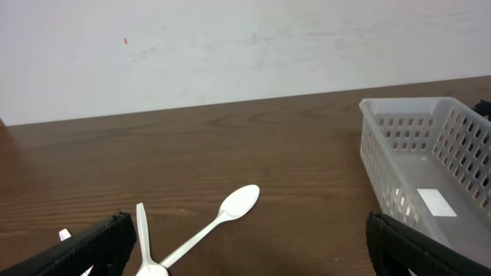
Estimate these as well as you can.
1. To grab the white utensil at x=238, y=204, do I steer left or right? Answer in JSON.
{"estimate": "left"}
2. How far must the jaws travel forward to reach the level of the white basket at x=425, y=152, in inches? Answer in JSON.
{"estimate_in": 10}
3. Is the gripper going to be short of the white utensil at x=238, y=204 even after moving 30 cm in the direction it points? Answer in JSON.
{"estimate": false}
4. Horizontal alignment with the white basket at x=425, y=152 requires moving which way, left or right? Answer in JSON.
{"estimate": "right"}
